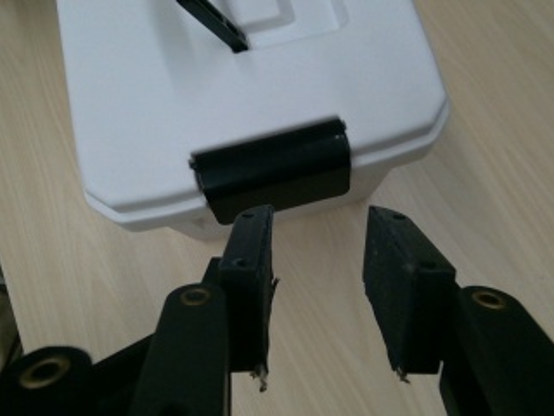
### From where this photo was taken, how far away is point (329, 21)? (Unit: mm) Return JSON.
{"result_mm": 188}

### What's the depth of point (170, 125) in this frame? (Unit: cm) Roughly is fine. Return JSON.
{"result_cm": 17}

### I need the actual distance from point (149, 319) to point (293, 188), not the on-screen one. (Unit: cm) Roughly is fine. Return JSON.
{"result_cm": 19}

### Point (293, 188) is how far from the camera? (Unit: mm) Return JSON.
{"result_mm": 173}

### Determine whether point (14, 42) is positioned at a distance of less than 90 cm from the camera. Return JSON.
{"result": true}

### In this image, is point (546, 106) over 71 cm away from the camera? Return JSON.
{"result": false}

